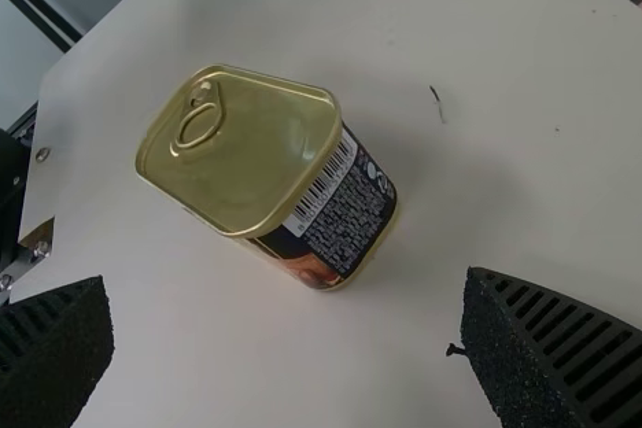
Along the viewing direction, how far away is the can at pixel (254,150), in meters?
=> ~0.187 meters
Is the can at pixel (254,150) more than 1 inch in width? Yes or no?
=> yes
